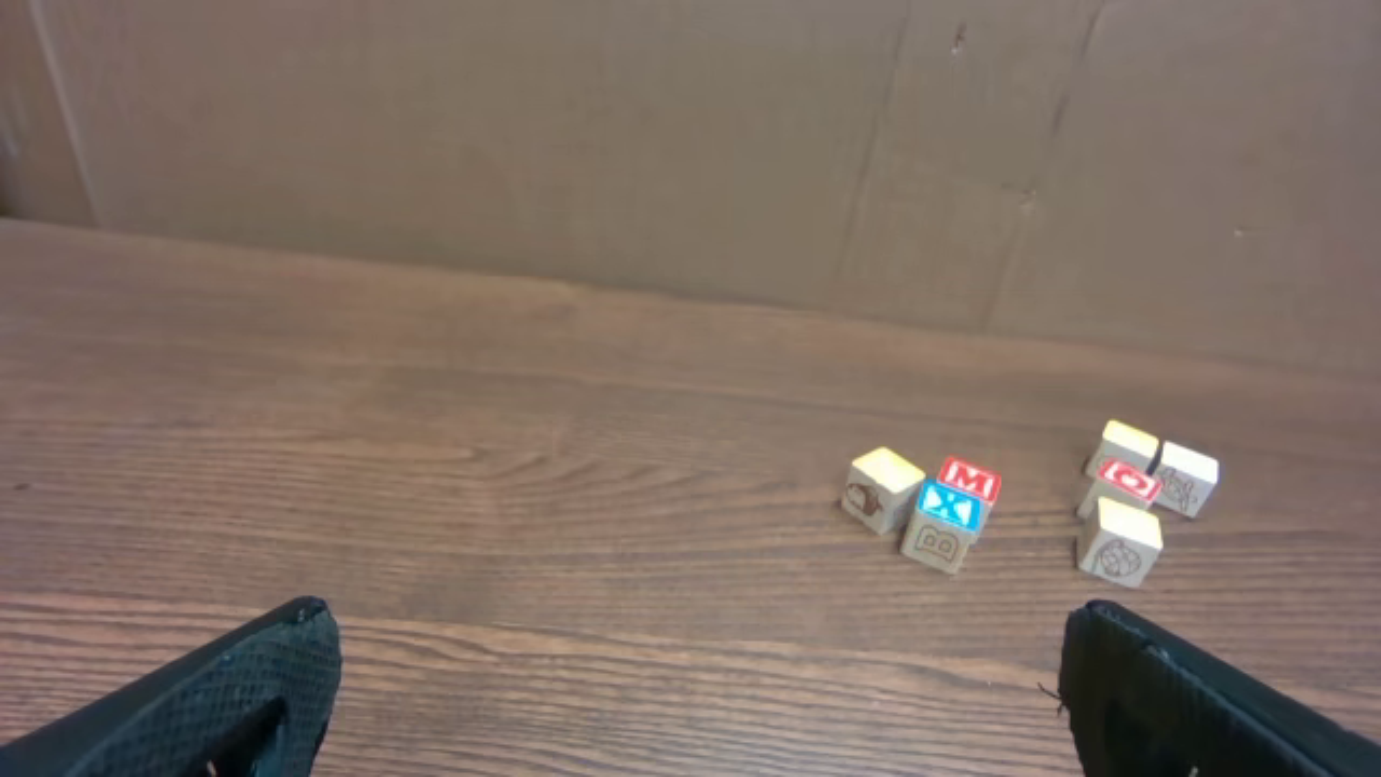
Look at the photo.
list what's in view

Small wooden toy blocks, a wood-grain surface, a brownish panel behind it and two dark gripper fingers.

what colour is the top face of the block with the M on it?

The top face is red with a white M.

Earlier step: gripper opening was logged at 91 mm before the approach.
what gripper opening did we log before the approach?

91 mm

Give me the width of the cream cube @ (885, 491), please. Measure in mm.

Best guess: 34 millimetres.

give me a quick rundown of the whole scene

Several small wooden toy blocks sit in two loose clusters on the right side of a dark wood-grain surface. A plain brownish panel stands behind it. Two dark gripper fingers poke in at the bottom left and bottom right, and they aren't holding anything.

